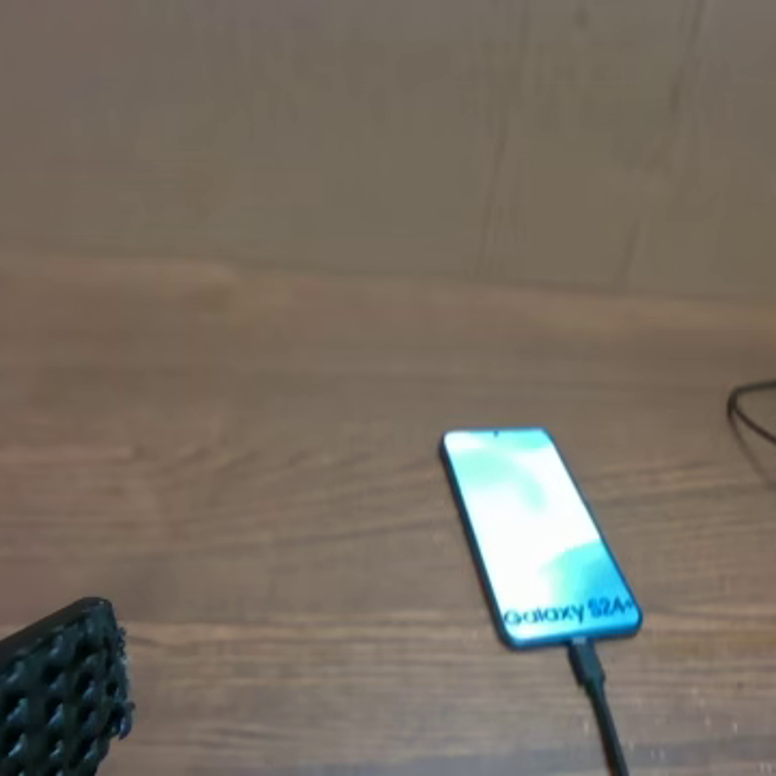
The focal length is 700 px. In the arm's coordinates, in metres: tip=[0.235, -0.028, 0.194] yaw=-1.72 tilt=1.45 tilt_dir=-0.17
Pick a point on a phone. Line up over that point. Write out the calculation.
Phone: at (559, 593)
Where the gripper would land: below the image
Offset right in the image ≈ 0.085 m
Offset up in the image ≈ 0.183 m
Image right, in the arm's axes = (cos(yaw), sin(yaw)) = (cos(-1.72), sin(-1.72)) = (-0.149, -0.989)
Image up, in the arm's axes = (-sin(yaw), cos(yaw)) = (0.989, -0.149)
Move = offset right × image right + offset up × image up = 0.085 × (-0.149, -0.989) + 0.183 × (0.989, -0.149) = (0.168, -0.111) m
Target = tip + move = (0.235, -0.028) + (0.168, -0.111) = (0.403, -0.139) m
Length of the move = √(0.168² + (-0.111)²) = 0.201 m
Lined up to begin with (within 0.02 m)? 0.201 ≥ 0.02, so no
